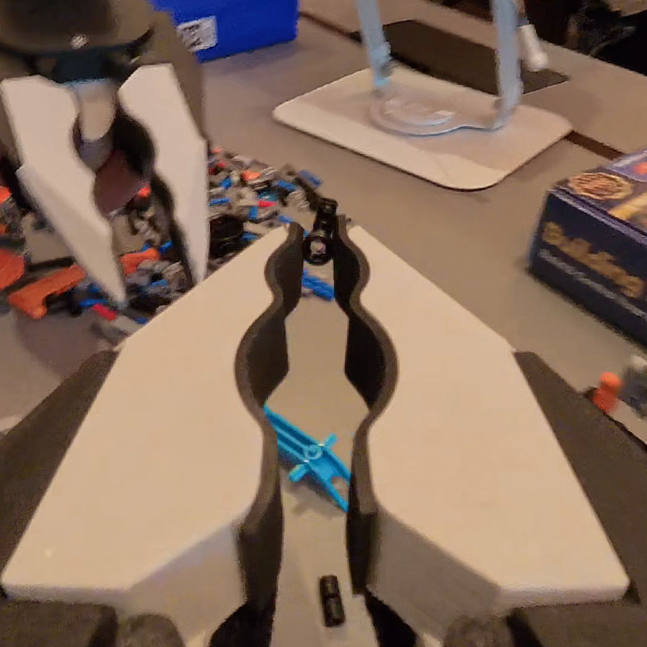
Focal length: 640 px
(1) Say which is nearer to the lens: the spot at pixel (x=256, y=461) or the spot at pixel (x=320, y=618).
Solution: spot at pixel (x=256, y=461)
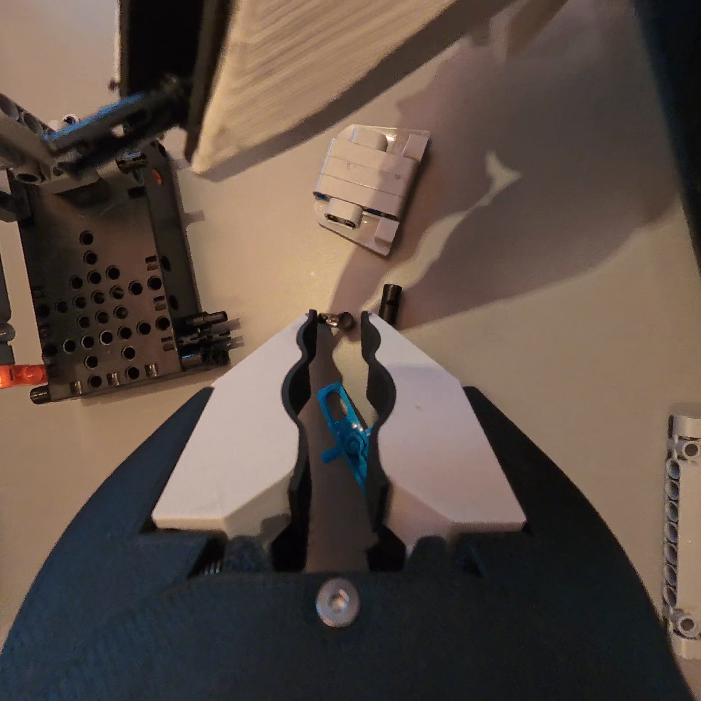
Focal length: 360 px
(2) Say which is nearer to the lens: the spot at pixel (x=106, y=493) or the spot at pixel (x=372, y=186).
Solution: spot at pixel (x=106, y=493)
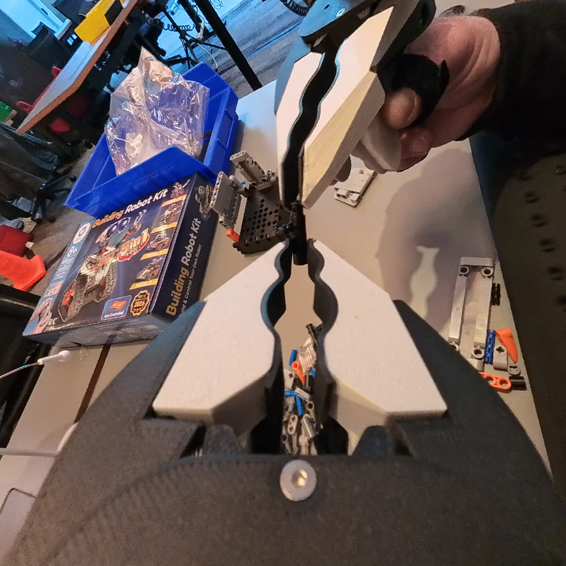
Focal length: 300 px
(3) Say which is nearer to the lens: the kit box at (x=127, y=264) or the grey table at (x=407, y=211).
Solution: grey table
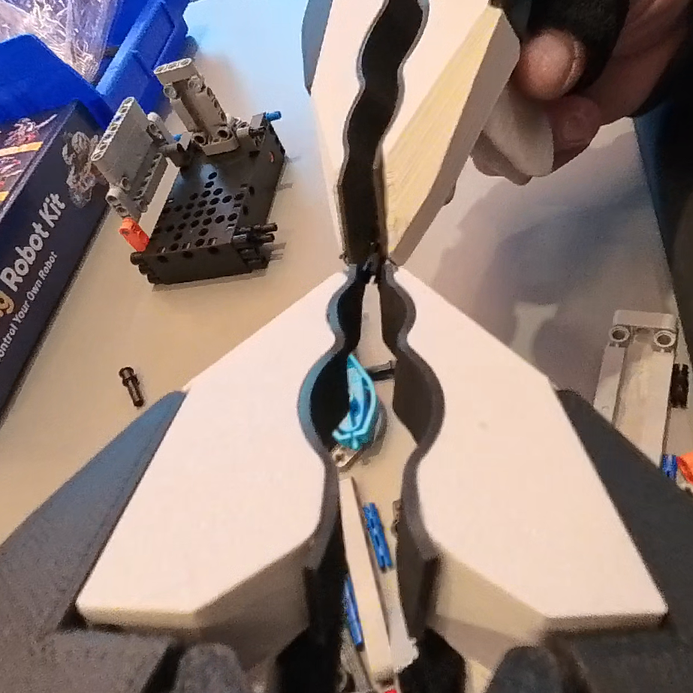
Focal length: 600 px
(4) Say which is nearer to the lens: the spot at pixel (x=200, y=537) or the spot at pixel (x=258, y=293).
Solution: spot at pixel (x=200, y=537)
